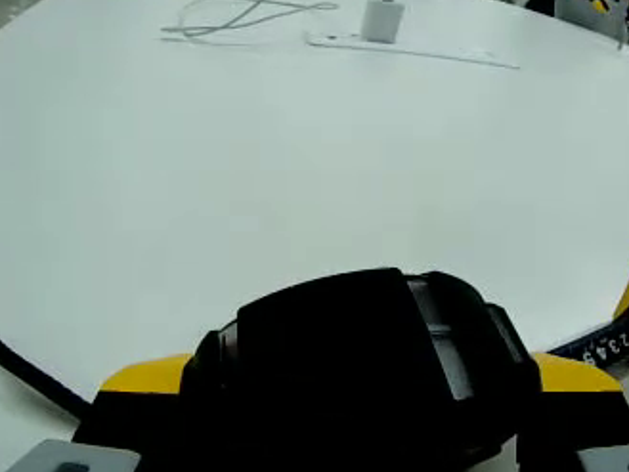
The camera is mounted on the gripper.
The case at (347, 402) lies at a distance from the point at (618, 128) of about 50.8 cm.
The case at (347, 402) lies at roughly 7.5 cm from the camera.
Relative to the camera, the point at (255, 39) is deeper than the point at (559, 255) by 18.9 cm.
Along the camera's viewing axis, the point at (81, 258) is 17.5 cm out.
The camera is separated from the point at (618, 128) by 38.6 cm.
Between the point at (130, 201) and the point at (620, 85), the one that lies farther from the camera is the point at (620, 85).
